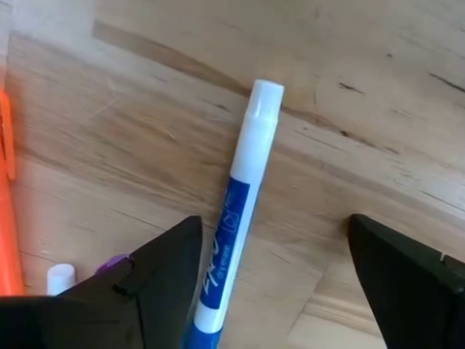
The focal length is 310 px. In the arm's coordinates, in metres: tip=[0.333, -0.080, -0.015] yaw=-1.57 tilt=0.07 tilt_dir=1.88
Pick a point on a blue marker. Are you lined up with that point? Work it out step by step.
Blue marker: at (231, 218)
Spot straight below the gripper: (278, 228)
Offset right in the picture ≈ -0.015 m
Offset up in the picture ≈ 0.012 m
Picture right, in the arm's axes = (cos(yaw), sin(yaw)) = (cos(-1.57), sin(-1.57)) = (0.001, -1.000)
Picture up, in the arm's axes = (-sin(yaw), cos(yaw)) = (1.000, 0.001)
Move = offset right * picture right + offset up * picture up = -0.015 * (0.001, -1.000) + 0.012 * (1.000, 0.001) = (0.012, 0.015) m
Goal = tip + move = (0.333, -0.080) + (0.012, 0.015) = (0.345, -0.065) m
Length of the move = sqrt(0.012^2 + 0.015^2) = 0.019 m
Lined up (within 0.02 m)? 0.019 < 0.02, so yes
